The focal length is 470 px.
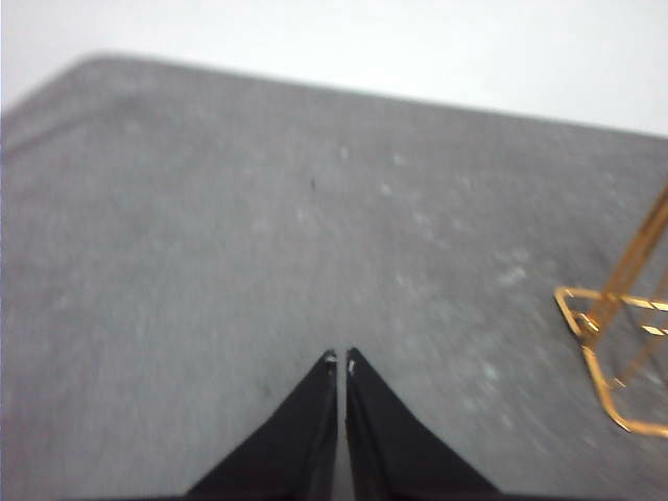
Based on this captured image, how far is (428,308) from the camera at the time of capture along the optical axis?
37.4cm

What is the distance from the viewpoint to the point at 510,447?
0.941 ft

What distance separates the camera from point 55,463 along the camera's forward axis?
0.245 m

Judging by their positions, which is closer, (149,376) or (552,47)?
(149,376)

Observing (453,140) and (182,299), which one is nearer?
(182,299)

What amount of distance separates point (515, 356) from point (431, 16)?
504 millimetres

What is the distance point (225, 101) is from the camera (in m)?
0.636

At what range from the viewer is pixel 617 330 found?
379mm

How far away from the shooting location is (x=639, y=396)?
33.0 cm

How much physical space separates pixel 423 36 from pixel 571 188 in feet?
0.972

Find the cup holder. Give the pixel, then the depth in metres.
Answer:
[594,327], 0.348 metres

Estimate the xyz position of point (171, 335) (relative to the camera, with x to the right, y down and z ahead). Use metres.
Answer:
(-0.115, 0.057, 0.321)

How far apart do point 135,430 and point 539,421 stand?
24.4cm

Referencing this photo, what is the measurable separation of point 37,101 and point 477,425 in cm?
59.7

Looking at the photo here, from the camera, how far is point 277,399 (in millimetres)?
292

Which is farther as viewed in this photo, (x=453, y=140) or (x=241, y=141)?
(x=453, y=140)

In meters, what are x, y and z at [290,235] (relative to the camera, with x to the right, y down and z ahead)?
(-0.046, -0.014, 0.425)

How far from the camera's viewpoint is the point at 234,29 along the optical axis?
0.681 meters
